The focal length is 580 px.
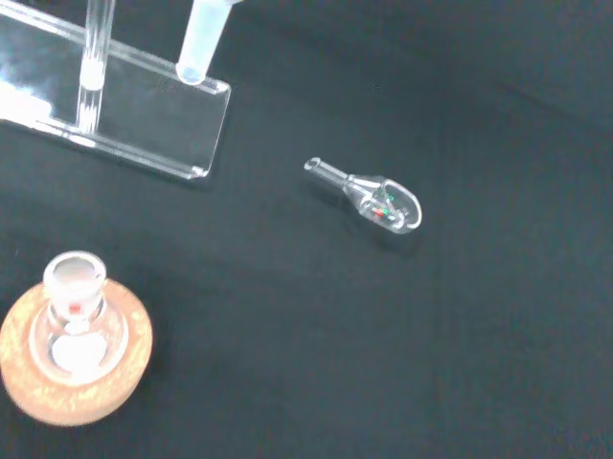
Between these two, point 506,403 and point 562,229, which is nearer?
point 506,403

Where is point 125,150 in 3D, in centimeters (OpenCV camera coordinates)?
(-13.4, -5.8, 42.9)

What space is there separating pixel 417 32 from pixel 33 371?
1.685 ft

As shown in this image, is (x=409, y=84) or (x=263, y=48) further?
(x=409, y=84)

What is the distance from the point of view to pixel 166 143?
1.460 ft

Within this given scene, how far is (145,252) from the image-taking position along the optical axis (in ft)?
1.304

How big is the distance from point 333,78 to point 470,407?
31.5 centimetres

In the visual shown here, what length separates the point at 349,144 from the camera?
52.0cm

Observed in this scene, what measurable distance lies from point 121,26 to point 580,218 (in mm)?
470

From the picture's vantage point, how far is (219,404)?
0.368 meters

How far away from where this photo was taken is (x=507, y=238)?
54.1 cm

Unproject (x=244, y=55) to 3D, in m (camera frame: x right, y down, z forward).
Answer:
(-0.057, -0.156, 0.523)

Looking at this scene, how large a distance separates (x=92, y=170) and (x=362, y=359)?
23.3 cm

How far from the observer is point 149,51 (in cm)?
48.2

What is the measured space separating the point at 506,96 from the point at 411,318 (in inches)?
12.67

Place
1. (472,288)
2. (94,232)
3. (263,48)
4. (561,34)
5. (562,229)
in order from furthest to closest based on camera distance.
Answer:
1. (561,34)
2. (562,229)
3. (263,48)
4. (472,288)
5. (94,232)

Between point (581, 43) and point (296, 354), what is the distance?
24.28 inches

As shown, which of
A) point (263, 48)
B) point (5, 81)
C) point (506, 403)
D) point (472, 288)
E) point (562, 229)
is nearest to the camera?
point (5, 81)

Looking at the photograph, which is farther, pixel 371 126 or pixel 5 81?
pixel 371 126

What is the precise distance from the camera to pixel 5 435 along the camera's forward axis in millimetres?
317

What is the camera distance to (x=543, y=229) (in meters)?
0.567

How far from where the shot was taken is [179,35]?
0.503 m

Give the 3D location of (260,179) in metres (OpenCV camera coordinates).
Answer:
(-0.039, -0.041, 0.464)
